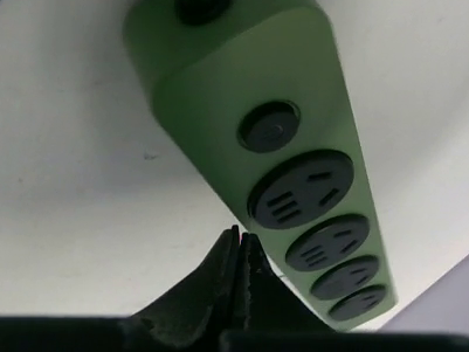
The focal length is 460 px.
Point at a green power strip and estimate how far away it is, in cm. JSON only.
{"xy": [247, 90], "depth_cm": 10.4}
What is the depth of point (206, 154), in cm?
11.6
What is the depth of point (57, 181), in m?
0.147
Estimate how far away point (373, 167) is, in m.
0.209
